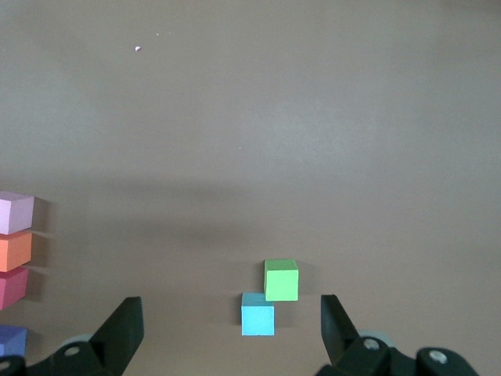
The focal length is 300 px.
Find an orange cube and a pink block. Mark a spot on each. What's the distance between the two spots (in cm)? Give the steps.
Orange cube: pixel (14, 244), depth ≈ 56.1 cm
Pink block: pixel (14, 280), depth ≈ 57.8 cm
Difference in the image plane ≈ 7.2 cm
Depth difference = 57.8 − 56.1 = 1.7 cm
Total distance = √(difference in the image plane² + depth difference²) = √(7.2² + 1.7²) = 7.4 cm
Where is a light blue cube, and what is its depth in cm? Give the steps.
Pixel: (258, 311)
Opposite edges: (257, 293), (257, 334)
Apparent size = 334 − 293 = 41 px
True size ≈ 7.5 cm
Distance = focal length × true size / apparent size = 300 × 7.5 / 41 = 54.9 cm
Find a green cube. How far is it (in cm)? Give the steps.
Pixel: (280, 272)
Opposite edges: (281, 259), (281, 300)
Apparent size = 300 − 259 = 41 px
True size ≈ 7.7 cm
Distance = focal length × true size / apparent size = 300 × 7.7 / 41 = 56.3 cm
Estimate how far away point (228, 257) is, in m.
0.61
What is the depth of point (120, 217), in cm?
60.2
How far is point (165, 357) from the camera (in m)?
0.63
